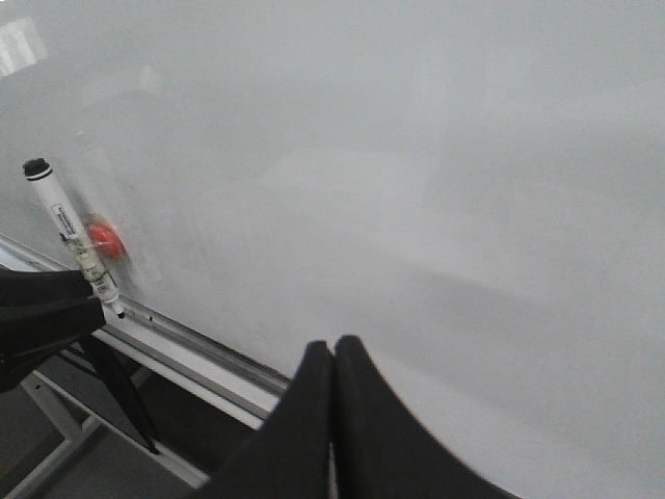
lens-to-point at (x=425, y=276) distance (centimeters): 21
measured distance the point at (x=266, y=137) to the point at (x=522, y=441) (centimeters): 18
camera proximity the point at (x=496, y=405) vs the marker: point at (x=496, y=405)
